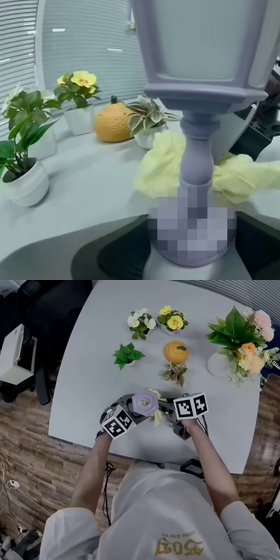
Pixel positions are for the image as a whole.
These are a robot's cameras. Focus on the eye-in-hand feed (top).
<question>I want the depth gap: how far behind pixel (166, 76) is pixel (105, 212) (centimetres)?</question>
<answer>The distance from the camera to pixel (105, 212) exceeds that to pixel (166, 76) by 9.4 cm.</answer>
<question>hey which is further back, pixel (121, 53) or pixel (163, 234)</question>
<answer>When pixel (121, 53) and pixel (163, 234) are compared by camera distance, the farther is pixel (121, 53).</answer>
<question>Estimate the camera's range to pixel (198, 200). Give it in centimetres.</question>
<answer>Seen from the camera, pixel (198, 200) lies at a depth of 6.7 cm.</answer>
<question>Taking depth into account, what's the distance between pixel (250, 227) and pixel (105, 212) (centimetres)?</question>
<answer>Going straight from pixel (250, 227) to pixel (105, 212) covers 13.3 cm.</answer>
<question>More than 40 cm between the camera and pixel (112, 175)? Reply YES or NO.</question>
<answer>NO</answer>
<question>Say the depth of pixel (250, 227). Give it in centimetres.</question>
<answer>The estimated depth of pixel (250, 227) from the camera is 4.6 cm.</answer>
